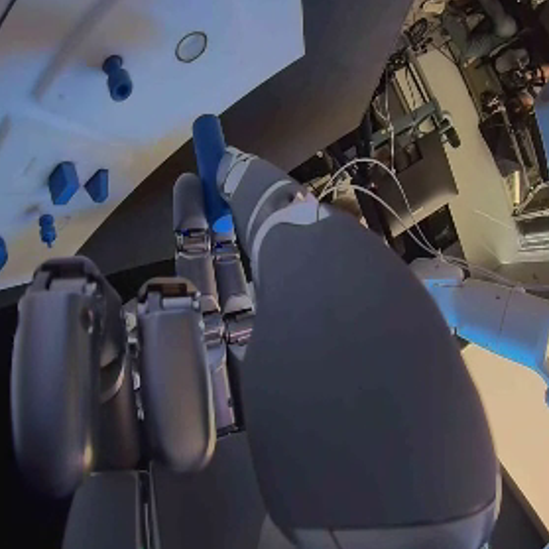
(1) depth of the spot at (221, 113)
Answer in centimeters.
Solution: approximately 23.8 centimeters
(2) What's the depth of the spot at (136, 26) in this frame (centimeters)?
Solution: approximately 10.2 centimeters
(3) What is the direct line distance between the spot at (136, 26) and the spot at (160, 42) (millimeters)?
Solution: approximately 20 millimeters
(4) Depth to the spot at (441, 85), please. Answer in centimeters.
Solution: approximately 222.2 centimeters
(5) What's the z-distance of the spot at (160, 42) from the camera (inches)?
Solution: approximately 4.7 inches
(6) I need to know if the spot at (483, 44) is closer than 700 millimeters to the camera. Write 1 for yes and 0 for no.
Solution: 0
